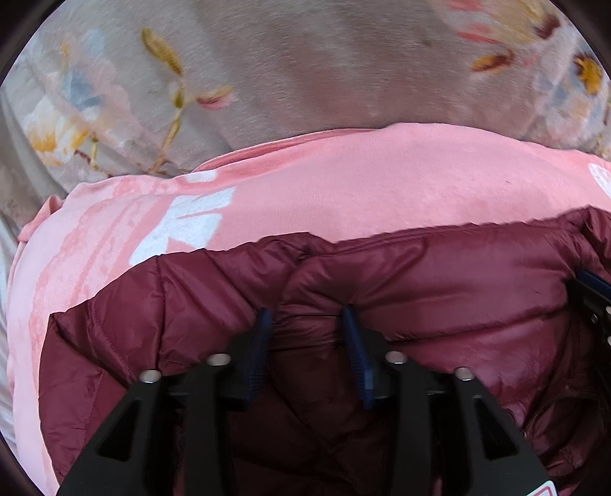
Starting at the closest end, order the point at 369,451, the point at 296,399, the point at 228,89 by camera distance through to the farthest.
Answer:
the point at 369,451, the point at 296,399, the point at 228,89

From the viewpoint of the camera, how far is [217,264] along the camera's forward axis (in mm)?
122

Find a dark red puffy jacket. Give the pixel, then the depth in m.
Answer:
[439, 275], 0.094 m

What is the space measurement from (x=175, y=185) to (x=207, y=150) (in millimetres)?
57

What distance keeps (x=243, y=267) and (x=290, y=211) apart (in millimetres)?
59

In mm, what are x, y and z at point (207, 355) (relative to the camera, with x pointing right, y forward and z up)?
(-45, 94, -45)

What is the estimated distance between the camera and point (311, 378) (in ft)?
0.29

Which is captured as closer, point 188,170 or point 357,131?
point 357,131

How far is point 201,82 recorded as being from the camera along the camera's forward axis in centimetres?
15.3

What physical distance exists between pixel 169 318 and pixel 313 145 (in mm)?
184

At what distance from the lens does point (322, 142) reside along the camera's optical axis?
20.3cm

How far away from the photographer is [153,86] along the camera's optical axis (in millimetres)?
145

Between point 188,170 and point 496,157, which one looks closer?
point 496,157

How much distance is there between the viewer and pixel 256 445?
72 millimetres

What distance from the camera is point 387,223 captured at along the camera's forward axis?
0.13m

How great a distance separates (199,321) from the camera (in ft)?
0.33

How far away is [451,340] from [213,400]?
0.09 metres

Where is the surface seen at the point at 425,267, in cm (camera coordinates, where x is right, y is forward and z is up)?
(5.3, 9.7, -0.5)

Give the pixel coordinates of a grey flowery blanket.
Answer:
(286, 57)
